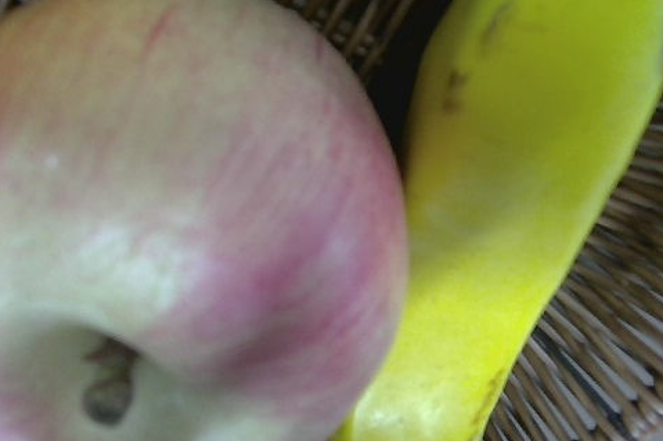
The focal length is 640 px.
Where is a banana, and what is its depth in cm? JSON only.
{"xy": [547, 58], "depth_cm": 9.3}
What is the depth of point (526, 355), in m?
0.179
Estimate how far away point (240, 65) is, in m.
0.084
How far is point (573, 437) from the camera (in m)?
0.170
